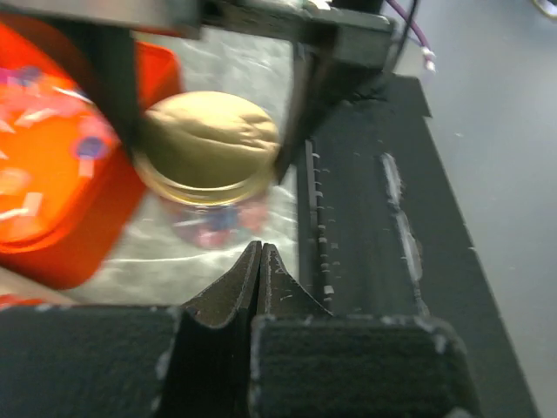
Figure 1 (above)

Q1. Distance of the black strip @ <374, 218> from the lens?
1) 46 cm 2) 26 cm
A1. 2

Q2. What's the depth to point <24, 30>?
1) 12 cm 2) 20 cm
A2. 1

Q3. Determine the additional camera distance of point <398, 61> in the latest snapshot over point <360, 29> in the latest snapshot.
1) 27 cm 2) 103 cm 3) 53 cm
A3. 1

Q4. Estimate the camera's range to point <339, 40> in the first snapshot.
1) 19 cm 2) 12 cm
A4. 2

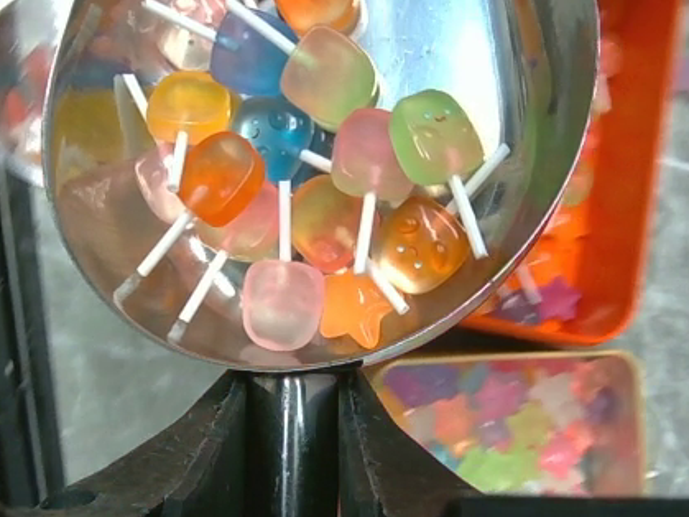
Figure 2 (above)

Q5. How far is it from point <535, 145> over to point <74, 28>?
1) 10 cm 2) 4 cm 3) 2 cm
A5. 1

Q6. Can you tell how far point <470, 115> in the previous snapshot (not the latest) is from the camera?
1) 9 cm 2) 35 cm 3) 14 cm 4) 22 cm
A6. 2

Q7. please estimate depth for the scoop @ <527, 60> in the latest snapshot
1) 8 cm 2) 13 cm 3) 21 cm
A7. 2

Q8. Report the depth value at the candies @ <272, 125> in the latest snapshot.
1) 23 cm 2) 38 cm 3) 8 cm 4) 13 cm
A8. 4

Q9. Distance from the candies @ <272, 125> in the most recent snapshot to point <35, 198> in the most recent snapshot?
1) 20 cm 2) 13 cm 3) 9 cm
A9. 1

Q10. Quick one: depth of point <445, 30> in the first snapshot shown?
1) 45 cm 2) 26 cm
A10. 1

